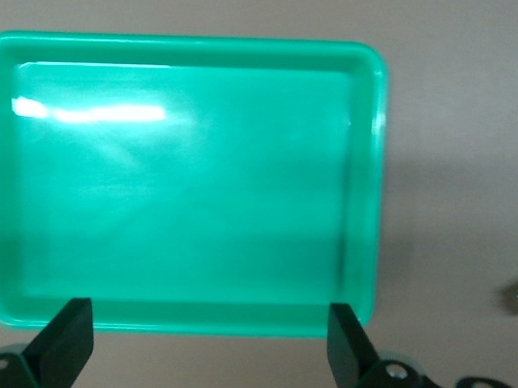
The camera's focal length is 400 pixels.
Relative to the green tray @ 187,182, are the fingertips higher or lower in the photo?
lower
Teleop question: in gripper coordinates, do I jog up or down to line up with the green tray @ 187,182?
up
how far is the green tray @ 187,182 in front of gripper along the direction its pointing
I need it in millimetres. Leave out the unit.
201
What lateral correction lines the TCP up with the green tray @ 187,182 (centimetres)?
left 3.3
